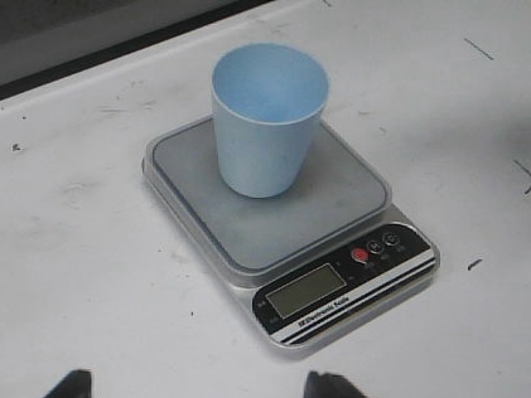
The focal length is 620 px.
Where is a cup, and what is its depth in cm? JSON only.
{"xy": [268, 87], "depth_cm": 42.3}
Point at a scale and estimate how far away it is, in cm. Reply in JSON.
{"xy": [315, 258], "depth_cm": 43.0}
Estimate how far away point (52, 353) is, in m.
0.410
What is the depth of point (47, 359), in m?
0.408
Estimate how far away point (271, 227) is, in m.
0.430
